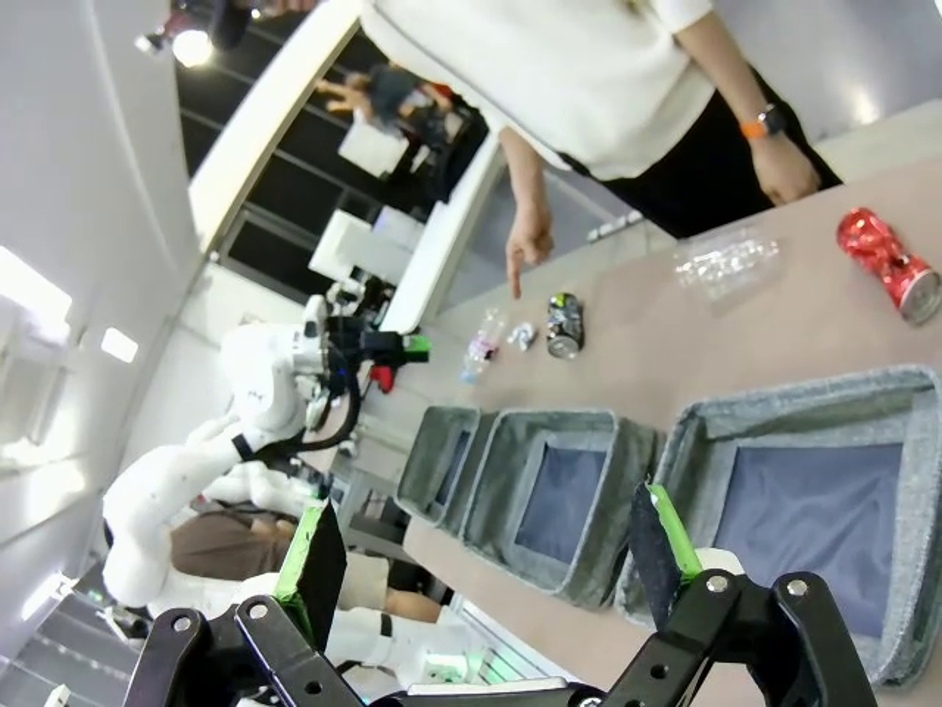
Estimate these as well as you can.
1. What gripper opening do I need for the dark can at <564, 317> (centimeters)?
6.1cm
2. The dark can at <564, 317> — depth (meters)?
0.883m
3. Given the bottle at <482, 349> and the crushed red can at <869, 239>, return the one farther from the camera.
the bottle
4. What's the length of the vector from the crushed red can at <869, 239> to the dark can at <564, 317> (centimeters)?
53.8cm
